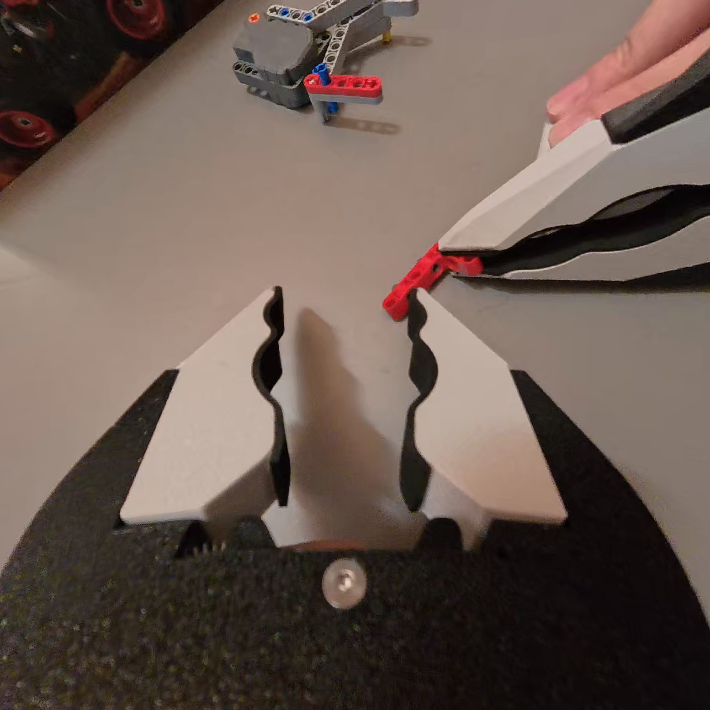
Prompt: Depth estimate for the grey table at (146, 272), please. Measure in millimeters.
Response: ~184 mm

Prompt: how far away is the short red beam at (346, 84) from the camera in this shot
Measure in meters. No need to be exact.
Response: ~0.17 m

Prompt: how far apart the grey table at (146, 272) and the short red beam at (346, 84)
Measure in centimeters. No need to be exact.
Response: ~14 cm

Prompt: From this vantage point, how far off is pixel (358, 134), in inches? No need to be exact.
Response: ~7 in

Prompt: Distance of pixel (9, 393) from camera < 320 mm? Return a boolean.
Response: True

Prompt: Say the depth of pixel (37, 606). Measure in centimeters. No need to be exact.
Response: ~5 cm

